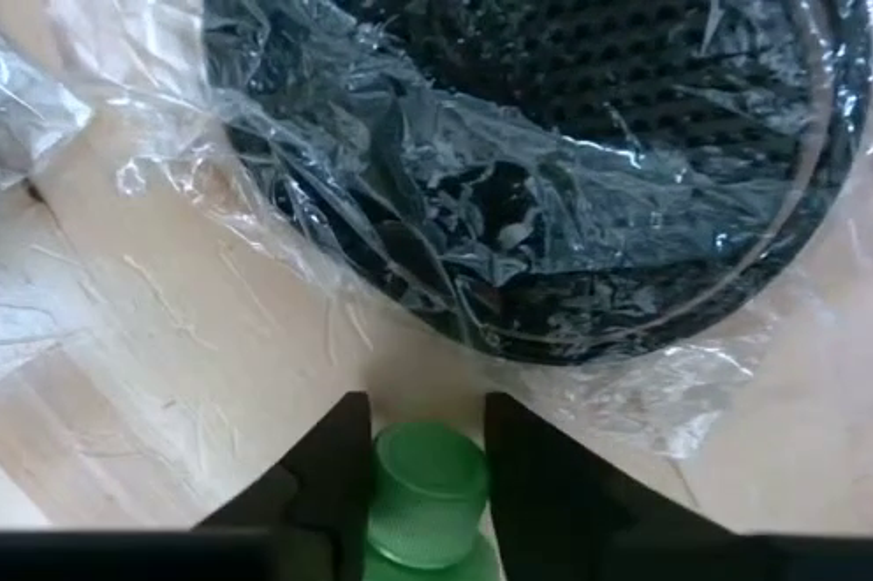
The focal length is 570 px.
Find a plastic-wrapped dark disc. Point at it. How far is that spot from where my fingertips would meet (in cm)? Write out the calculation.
Where the fingertips would meet: pixel (429, 417), depth ≈ 10.9 cm
Plastic-wrapped dark disc: pixel (562, 161), depth ≈ 8.3 cm
Forward = object depth − fingertip depth = 8.3 − 10.9 = -2.6 cm
Right of the fingertips ≈ 1.7 cm
Down from the fingertips ≈ -4.2 cm
Total distance = √(forward² + right² + down²) = √((-2.6)² + 1.7² + (-4.2)²) = 5.2 cm
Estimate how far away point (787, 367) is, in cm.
9.3
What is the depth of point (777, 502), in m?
0.104
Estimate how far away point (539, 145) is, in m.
0.082
